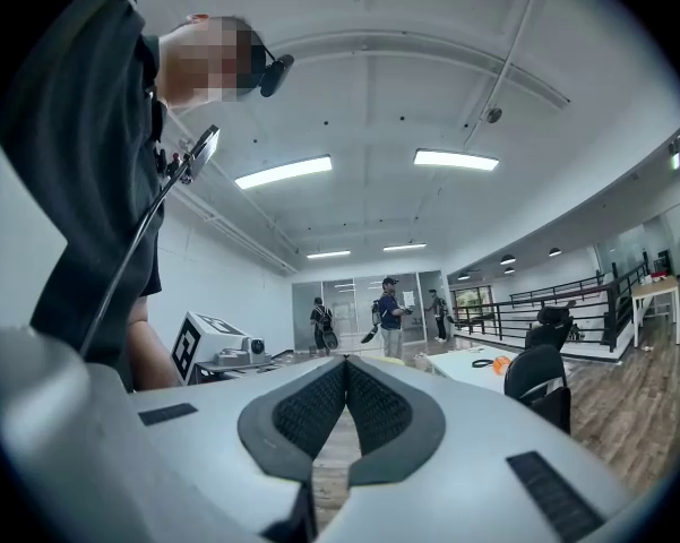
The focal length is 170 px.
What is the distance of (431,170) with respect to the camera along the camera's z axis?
278.8 cm

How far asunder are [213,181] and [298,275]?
386.7cm

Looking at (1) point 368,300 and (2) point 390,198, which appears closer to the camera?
(2) point 390,198

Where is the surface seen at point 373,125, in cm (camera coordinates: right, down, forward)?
(46.0, -207.9, 195.0)

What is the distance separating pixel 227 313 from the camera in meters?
3.003

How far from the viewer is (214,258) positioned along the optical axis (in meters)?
2.844

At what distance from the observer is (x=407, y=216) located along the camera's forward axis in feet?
14.783

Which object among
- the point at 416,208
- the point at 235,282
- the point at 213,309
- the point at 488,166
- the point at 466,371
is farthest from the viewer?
the point at 416,208

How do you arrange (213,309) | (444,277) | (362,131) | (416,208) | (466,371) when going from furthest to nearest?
(444,277) → (416,208) → (213,309) → (362,131) → (466,371)

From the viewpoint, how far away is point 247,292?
12.051ft

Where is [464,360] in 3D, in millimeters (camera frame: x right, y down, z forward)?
(947, 685, 1036)

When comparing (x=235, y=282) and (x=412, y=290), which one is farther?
(x=412, y=290)

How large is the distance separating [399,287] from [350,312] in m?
1.827

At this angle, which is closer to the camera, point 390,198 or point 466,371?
point 466,371

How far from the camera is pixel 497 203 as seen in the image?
2694mm

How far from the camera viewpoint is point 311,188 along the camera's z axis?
3.274 meters

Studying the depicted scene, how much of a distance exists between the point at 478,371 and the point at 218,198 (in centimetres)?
422.7

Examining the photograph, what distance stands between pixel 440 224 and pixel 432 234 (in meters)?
0.468

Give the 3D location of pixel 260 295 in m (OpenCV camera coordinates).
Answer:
(-2.045, 0.626, 4.179)

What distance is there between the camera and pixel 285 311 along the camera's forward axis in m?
5.245

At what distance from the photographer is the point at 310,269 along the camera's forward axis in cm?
579.9

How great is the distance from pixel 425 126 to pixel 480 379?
119.03 inches

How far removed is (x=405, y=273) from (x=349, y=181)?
11.694 ft
